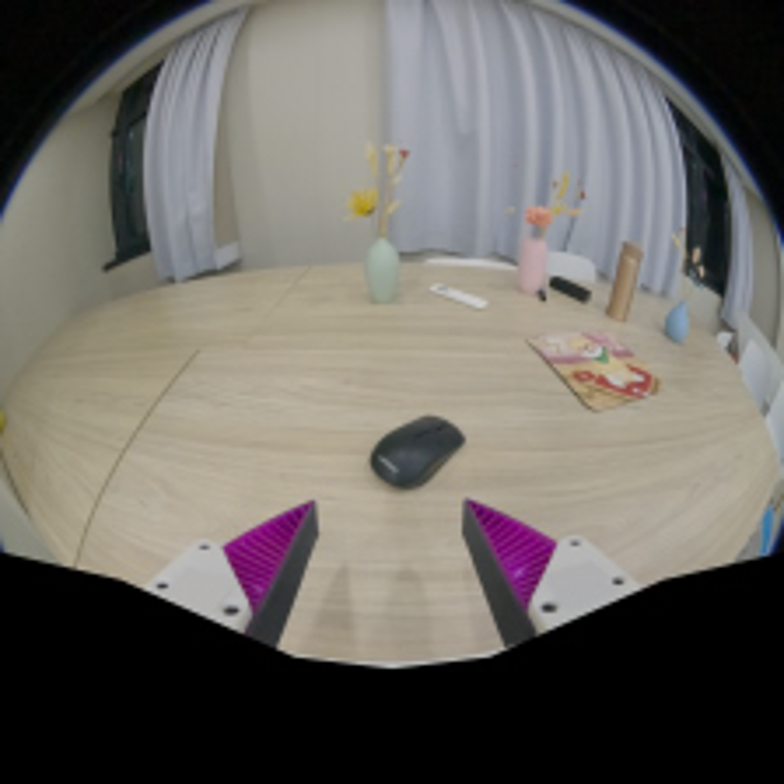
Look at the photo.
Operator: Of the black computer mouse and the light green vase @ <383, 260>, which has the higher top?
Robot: It's the light green vase.
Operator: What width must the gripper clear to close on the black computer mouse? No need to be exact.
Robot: 55 mm wide.
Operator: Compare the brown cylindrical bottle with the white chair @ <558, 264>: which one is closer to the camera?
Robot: The brown cylindrical bottle is the nearer one.
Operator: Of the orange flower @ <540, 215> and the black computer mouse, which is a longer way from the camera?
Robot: Farther: the orange flower
